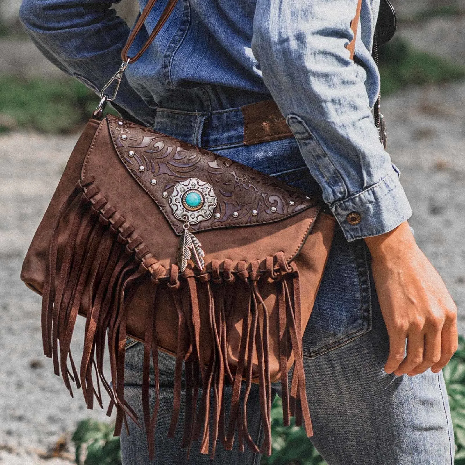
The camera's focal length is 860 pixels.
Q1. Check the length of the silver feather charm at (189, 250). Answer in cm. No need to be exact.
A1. Best guess, 4 centimeters.

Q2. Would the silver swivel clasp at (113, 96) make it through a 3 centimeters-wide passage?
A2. yes

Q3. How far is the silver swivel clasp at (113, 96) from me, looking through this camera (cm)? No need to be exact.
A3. It's 89 centimeters away.

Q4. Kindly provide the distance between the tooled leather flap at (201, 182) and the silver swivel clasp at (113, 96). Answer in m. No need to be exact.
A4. Approximately 0.15 meters.

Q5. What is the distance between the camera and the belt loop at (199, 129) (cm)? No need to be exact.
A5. Looks like 84 centimeters.

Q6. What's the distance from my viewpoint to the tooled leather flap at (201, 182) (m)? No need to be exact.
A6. Around 0.82 meters.

